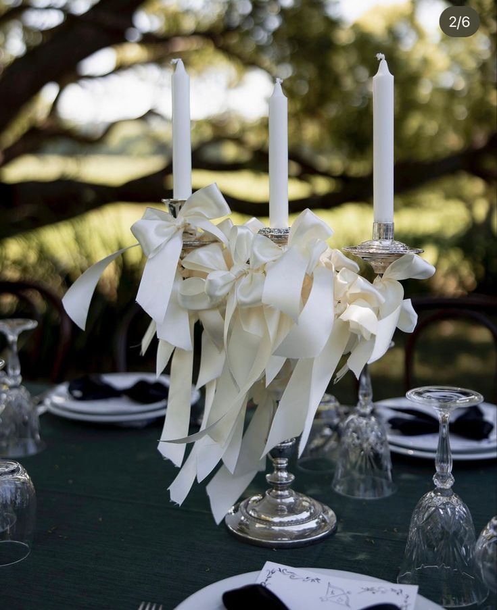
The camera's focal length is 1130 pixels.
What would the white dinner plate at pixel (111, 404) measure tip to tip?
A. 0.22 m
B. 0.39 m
A.
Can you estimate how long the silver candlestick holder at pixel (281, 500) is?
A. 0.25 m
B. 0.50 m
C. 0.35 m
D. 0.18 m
C.
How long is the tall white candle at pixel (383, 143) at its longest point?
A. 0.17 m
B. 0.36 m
A.
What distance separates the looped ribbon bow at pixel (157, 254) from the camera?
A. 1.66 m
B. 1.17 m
B.
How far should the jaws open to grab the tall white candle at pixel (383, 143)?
0.02 m.
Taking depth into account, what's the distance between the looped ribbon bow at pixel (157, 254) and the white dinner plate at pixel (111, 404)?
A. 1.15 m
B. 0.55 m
B.
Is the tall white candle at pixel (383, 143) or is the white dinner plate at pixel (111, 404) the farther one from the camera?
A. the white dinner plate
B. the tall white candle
A.
